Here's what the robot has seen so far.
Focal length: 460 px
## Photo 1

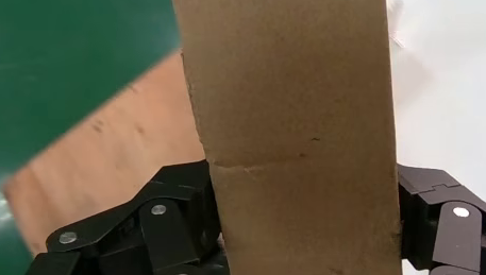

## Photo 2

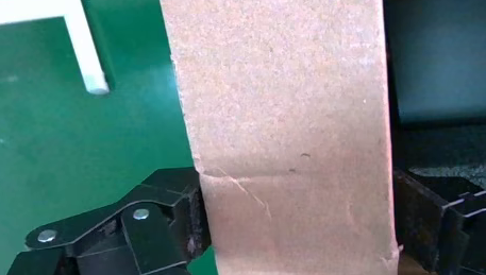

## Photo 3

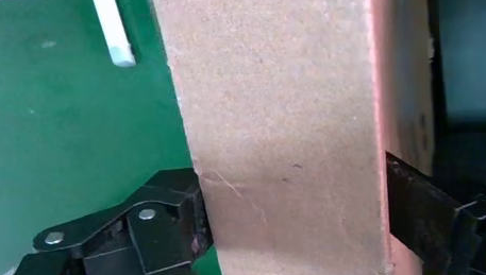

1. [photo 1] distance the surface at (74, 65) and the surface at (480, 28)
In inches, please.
Approximately 19.9 inches
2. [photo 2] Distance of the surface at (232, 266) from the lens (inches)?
Approximately 5.7 inches
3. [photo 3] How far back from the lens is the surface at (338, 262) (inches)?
Approximately 5.3 inches
